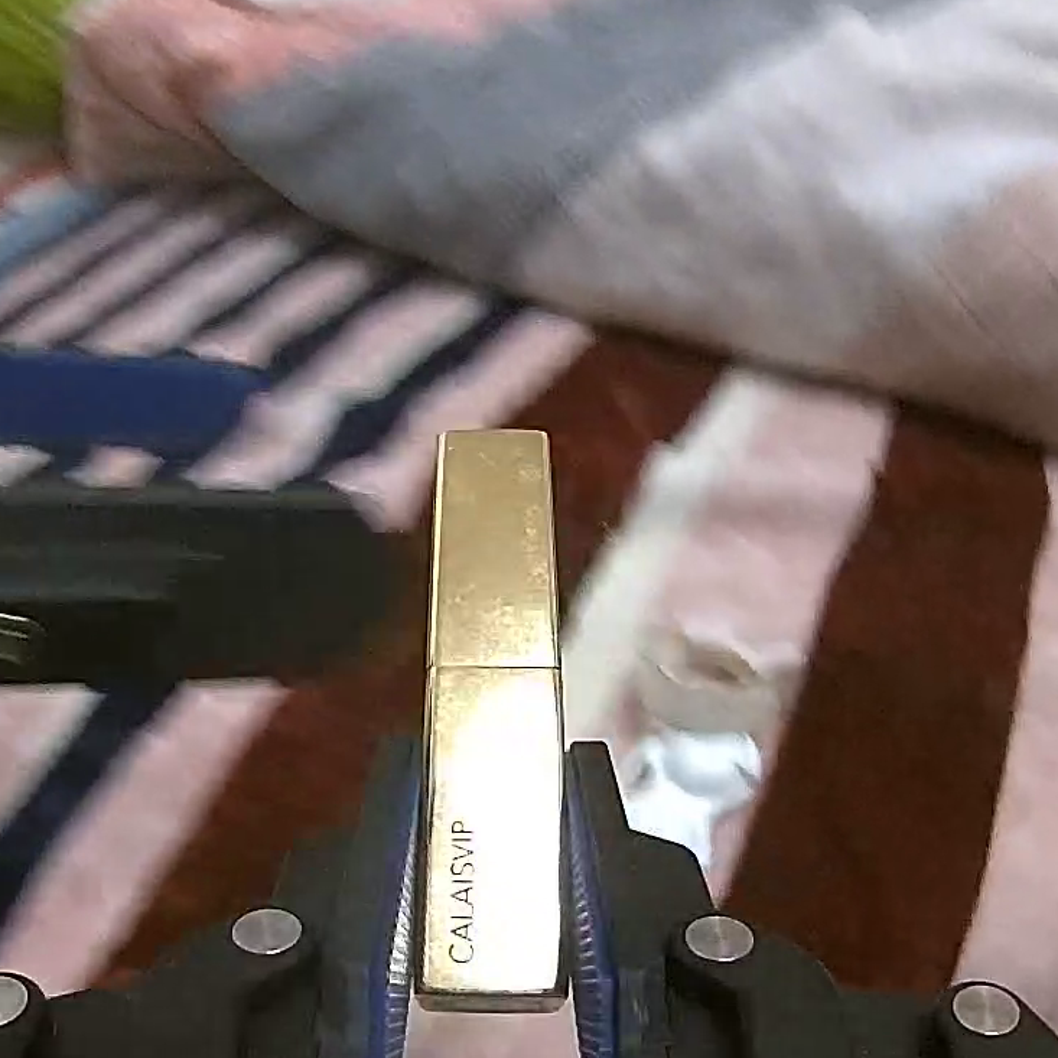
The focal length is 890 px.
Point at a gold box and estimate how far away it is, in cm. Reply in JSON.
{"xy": [494, 713], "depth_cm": 11.4}
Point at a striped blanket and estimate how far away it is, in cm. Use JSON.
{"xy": [956, 598], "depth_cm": 28.3}
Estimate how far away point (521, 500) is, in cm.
13.4
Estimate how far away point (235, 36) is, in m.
0.500
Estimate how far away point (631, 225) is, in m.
0.394
